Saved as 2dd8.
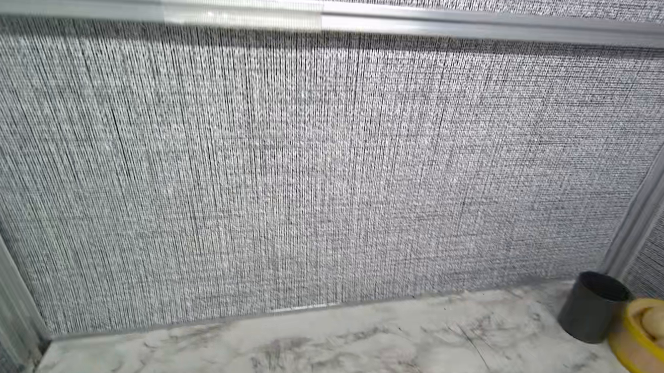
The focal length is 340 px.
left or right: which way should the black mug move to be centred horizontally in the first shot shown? left
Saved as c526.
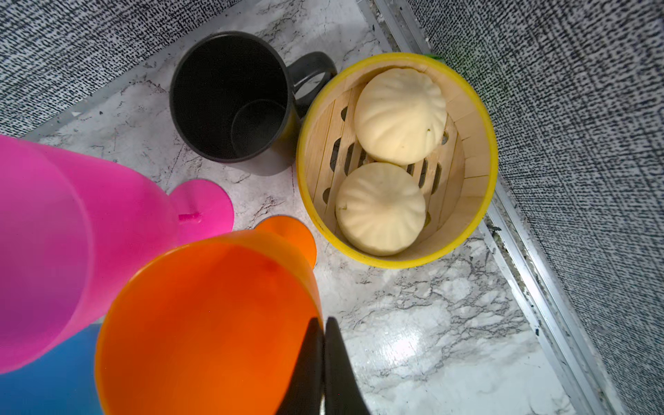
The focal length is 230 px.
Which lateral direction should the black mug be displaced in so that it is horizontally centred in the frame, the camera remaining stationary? right
